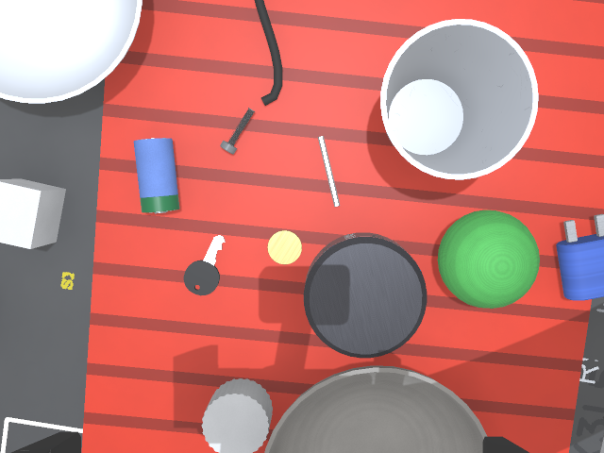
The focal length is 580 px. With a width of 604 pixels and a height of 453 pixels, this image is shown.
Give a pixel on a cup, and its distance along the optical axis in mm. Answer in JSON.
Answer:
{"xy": [459, 99], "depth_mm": 404}

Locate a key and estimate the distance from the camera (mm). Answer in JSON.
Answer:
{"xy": [205, 271], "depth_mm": 425}

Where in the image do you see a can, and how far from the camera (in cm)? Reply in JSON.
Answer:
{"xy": [364, 295], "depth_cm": 39.0}

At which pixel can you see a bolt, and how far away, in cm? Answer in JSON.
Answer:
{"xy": [238, 131], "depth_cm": 40.9}

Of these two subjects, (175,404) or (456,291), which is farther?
(175,404)

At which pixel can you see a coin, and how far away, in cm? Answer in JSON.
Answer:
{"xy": [284, 247], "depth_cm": 42.2}

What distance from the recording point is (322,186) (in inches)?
16.47

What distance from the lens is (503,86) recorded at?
0.334m

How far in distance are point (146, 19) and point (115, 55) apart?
40 millimetres

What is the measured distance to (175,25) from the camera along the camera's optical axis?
41.1cm

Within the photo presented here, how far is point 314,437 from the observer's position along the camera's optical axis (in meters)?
0.431

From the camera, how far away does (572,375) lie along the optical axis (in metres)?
0.425

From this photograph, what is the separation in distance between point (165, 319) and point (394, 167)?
202mm

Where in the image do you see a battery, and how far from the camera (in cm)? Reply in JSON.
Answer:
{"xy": [157, 175], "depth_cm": 39.7}

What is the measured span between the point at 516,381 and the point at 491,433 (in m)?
0.045

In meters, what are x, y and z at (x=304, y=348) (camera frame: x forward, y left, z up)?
(0.431, -0.002, -0.091)

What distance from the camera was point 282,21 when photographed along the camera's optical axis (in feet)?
1.338

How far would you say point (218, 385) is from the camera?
43.6cm

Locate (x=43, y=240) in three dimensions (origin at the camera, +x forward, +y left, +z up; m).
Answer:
(0.411, 0.179, -0.010)

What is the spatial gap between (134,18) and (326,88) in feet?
0.442

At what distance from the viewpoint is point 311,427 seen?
1.403 feet

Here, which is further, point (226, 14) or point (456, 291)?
point (226, 14)
